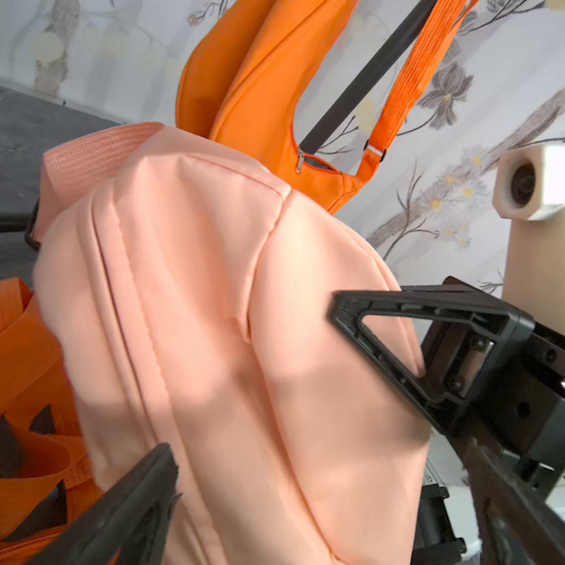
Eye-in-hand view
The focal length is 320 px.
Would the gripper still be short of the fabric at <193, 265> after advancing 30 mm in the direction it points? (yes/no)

Yes.

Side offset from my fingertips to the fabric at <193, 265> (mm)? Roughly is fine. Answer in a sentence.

The sideways correction needed to align the end effector with the fabric at <193, 265> is 54 mm to the left.

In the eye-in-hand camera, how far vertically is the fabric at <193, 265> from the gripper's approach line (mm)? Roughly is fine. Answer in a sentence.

The vertical component of the fabric at <193, 265>'s offset from the gripper axis, in the wrist image, is 33 mm up.

